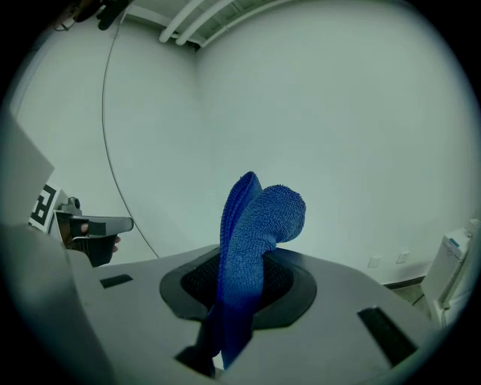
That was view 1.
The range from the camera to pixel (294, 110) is 22.8 in.
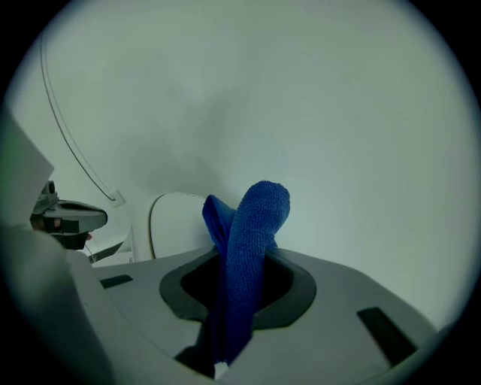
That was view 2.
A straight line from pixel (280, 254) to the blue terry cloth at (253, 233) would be 1.0 in long.
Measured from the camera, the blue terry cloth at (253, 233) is 3.1 in away.
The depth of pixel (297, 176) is 9.0 in.
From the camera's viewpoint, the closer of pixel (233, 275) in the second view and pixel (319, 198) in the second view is pixel (233, 275) in the second view.
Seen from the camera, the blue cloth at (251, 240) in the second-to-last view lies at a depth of 3.0 in.
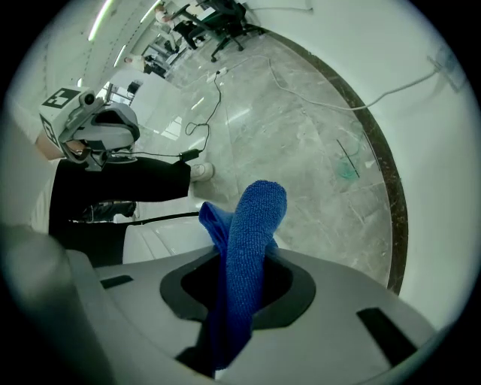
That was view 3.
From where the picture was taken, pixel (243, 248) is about 2.8 in away.
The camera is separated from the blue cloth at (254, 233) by 3.0 in.
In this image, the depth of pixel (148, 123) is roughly 61.0 in.
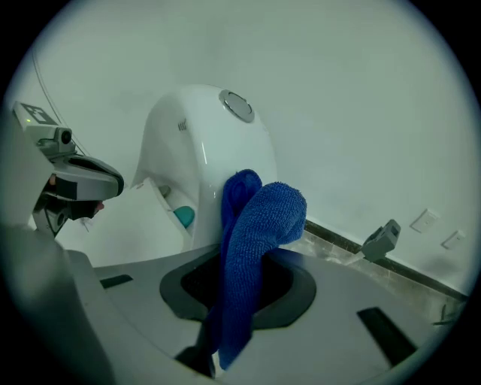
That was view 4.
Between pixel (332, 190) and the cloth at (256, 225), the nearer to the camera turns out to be the cloth at (256, 225).
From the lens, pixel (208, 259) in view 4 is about 2.8 in away.
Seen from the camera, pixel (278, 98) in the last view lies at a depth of 11.6 in.
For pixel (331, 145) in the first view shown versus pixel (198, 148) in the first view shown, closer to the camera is pixel (331, 145) in the first view shown.
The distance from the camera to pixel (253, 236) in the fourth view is 3.0 in.
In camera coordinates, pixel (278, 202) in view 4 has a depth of 3.5 in.
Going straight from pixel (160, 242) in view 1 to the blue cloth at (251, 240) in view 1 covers 32.8 in.
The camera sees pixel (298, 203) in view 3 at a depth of 15.9 in.
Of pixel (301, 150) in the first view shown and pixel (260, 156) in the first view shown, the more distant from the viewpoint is pixel (260, 156) in the first view shown.
